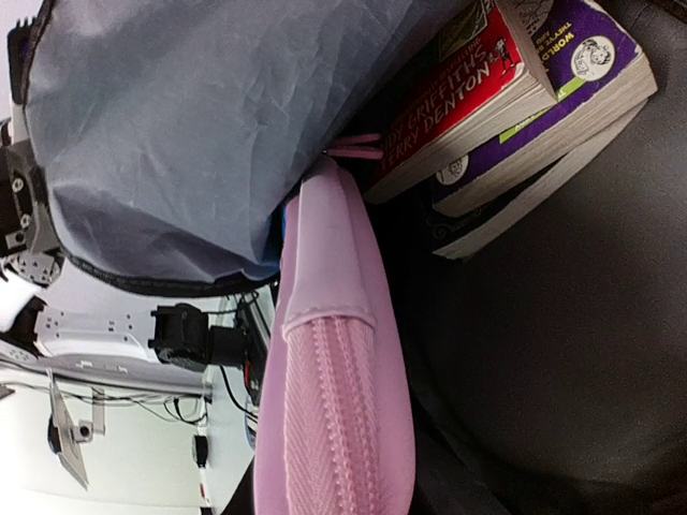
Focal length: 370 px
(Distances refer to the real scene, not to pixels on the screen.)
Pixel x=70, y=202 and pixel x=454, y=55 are 19.7 cm apart.
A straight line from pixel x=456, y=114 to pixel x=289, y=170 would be 8.7 cm long.
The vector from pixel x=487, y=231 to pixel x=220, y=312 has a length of 61.2 cm.
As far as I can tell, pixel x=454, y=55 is 16.8 cm from the camera.
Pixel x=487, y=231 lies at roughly 20.1 cm from the camera.
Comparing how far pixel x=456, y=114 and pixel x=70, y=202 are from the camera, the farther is pixel x=456, y=114.
